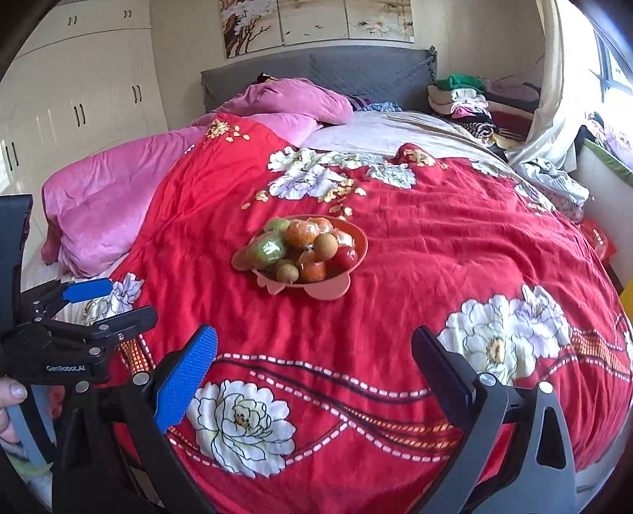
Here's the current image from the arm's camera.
**Question:** Estimate depth: the spot at pixel 317,346. Use cm. Leave out the unit.
**Answer:** 21.2

**Question:** Say the depth of the spot at pixel 326,433. Use cm. Leave out the unit.
**Answer:** 15.1

**Question:** Please report the distance between the lens and the spot at pixel 226,376. Use cm. Leave out the unit.
**Answer:** 19.3

**Question:** I need to know if the spot at pixel 317,426 is closer than 8.1 cm to the camera.
**Answer:** No

**Question:** What is the depth value of the spot at pixel 453,196? Use cm. Leave out the unit.
**Answer:** 35.2

**Question:** What's the distance to the spot at pixel 301,378 from the camera position? Use cm. Leave out the unit.
**Answer:** 19.0

**Question:** How far away does the spot at pixel 358,218 sit from the point where this was shot? Use cm. Leave out the unit.
**Answer:** 35.5

**Question:** If I drew a straight line from the spot at pixel 326,433 to the spot at pixel 317,426, how long would it be? Use cm. Leave out the unit.
**Answer:** 1.0

